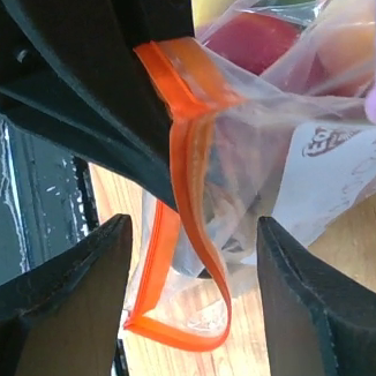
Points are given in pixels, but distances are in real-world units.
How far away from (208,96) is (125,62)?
2.1 cm

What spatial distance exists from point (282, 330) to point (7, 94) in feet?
0.316

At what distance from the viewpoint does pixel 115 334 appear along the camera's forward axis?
12.7cm

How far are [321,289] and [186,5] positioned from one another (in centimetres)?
7.3

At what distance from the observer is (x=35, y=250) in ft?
1.261

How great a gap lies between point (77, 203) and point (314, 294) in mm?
310

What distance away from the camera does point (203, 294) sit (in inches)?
12.48

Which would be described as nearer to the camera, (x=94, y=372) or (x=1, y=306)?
(x=1, y=306)

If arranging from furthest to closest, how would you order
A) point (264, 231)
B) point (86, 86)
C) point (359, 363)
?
point (264, 231) → point (86, 86) → point (359, 363)

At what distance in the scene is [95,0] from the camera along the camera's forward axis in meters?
0.086

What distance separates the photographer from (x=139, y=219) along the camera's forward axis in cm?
34.4

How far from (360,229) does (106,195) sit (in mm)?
192

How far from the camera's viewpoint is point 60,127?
150mm

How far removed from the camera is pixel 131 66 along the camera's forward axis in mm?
105

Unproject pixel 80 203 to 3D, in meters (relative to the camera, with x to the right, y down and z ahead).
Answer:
(-0.087, 0.012, 0.371)

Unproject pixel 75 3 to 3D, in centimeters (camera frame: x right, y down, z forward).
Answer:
(-2.1, -3.4, 8.3)

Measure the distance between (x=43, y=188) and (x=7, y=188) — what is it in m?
0.039

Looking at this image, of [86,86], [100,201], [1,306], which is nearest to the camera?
[1,306]

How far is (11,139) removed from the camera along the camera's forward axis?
16.02 inches

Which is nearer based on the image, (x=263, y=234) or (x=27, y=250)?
(x=263, y=234)

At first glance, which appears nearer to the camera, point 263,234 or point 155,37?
point 155,37

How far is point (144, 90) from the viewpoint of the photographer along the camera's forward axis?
11.1 cm

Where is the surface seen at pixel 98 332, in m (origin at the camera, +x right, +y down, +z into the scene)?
(-0.021, 0.034, 0.108)
